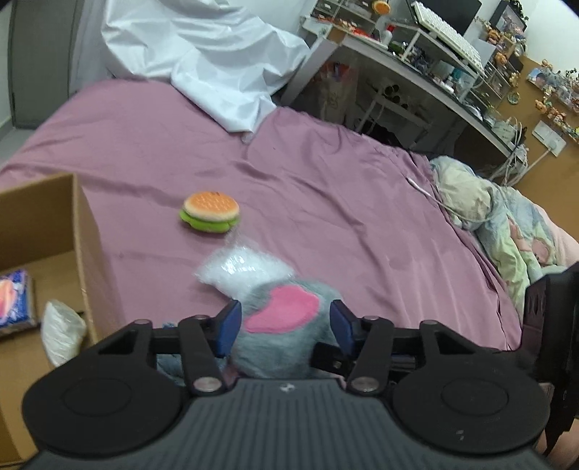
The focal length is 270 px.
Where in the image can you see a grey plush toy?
(286, 325)

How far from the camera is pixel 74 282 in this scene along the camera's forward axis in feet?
0.615

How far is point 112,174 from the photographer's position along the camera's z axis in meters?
0.277

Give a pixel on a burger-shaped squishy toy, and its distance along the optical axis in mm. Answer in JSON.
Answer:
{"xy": [211, 212], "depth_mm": 264}

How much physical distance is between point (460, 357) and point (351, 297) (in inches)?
8.86

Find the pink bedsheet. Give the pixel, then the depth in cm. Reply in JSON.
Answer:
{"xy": [326, 174], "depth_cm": 41.6}

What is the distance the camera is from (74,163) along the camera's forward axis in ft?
0.867

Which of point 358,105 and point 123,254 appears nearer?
point 123,254

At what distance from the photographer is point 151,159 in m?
0.319

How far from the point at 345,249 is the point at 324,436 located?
0.294m

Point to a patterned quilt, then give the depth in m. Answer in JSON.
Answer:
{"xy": [507, 231], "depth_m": 0.502}

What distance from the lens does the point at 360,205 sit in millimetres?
404

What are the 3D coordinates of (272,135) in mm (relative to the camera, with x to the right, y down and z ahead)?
(-26, -189, 452)

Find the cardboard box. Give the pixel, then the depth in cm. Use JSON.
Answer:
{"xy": [78, 235], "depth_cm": 13.0}

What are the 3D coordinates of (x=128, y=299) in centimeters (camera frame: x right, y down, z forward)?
(-14.1, 5.2, 20.7)

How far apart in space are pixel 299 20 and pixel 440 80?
56.0 cm

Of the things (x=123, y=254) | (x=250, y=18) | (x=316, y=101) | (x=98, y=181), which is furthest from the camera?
(x=316, y=101)

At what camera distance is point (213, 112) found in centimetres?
42.5

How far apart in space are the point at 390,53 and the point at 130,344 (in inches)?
28.92

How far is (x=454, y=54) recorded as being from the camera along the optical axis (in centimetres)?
63.3

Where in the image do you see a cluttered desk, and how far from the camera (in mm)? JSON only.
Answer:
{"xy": [416, 76], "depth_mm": 539}

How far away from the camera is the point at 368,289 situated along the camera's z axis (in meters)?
0.295

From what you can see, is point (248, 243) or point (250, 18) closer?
point (248, 243)
